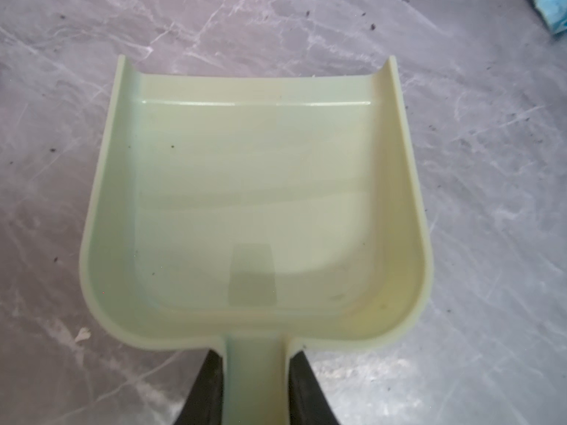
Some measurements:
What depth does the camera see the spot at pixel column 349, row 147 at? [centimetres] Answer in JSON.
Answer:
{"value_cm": 12.3}
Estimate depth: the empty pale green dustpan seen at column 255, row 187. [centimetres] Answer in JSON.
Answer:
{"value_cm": 11.3}
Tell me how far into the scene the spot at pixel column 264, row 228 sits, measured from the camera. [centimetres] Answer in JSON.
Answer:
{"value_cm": 11.0}
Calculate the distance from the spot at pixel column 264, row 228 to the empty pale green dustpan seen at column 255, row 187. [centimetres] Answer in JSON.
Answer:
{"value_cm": 1.8}
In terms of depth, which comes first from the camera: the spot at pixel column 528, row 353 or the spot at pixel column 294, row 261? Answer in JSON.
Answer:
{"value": "spot at pixel column 294, row 261"}
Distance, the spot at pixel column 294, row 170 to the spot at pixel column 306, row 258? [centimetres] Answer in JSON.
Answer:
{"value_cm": 3.8}
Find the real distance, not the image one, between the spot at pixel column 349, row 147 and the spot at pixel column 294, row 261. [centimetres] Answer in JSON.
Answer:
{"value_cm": 5.8}
